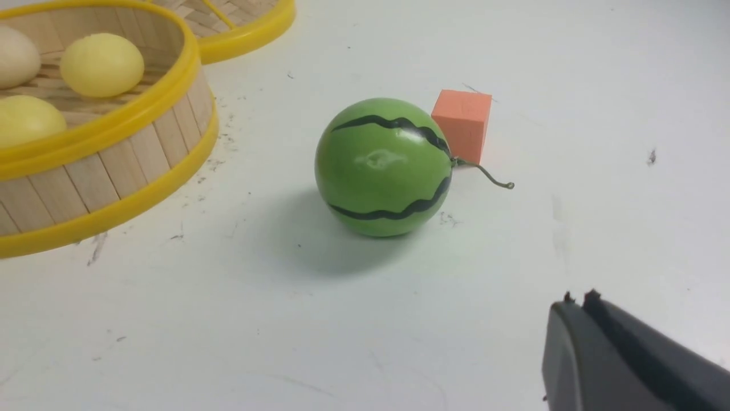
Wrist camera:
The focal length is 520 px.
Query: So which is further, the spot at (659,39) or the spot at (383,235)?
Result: the spot at (659,39)
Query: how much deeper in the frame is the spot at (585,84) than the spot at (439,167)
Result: approx. 15.6 centimeters
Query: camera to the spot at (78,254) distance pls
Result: approx. 30.6 centimeters
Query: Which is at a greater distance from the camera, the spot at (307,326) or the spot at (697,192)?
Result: the spot at (697,192)
